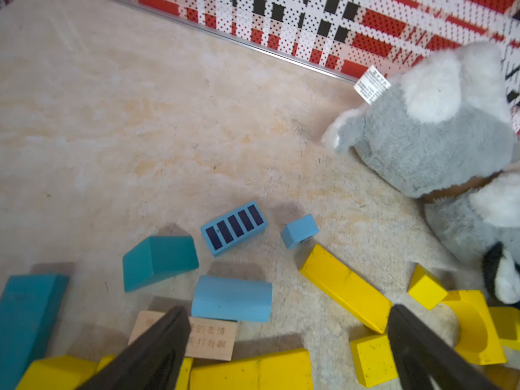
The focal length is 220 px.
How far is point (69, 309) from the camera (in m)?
0.17
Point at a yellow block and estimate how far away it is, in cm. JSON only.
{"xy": [332, 277], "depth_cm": 21.0}
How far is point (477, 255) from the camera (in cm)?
21.7
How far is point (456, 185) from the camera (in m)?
0.22
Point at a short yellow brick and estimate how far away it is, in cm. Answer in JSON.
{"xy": [425, 290], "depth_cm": 22.9}
